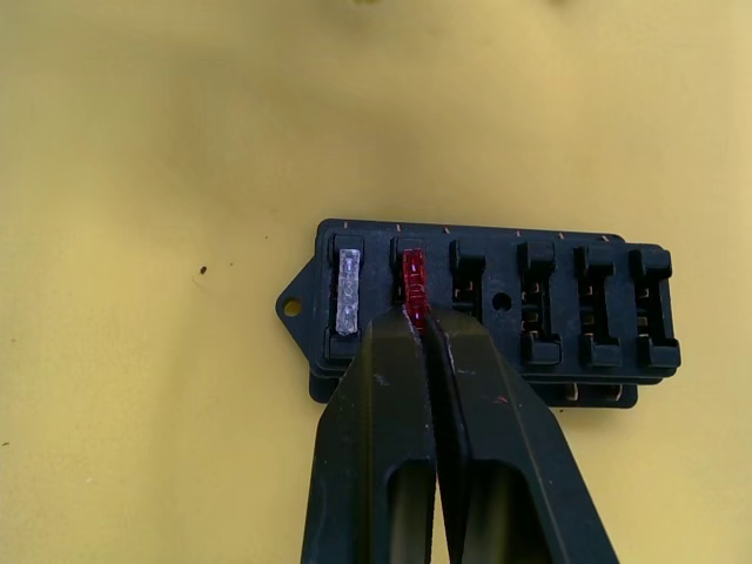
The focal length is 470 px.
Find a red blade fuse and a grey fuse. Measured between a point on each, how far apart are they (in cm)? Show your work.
Red blade fuse: pixel (414, 261), depth ≈ 10.9 cm
Grey fuse: pixel (348, 281), depth ≈ 11.5 cm
Gap in the image plane ≈ 1.6 cm
Depth gap = 11.5 - 10.9 = 0.6 cm
Straight-line distance = sqrt(gap in the image plane^2 + depth gap^2) = sqrt(1.6^2 + 0.6^2) = 1.7 cm
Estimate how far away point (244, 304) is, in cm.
12.7
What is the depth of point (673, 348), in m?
0.114
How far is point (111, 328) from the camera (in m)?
0.121
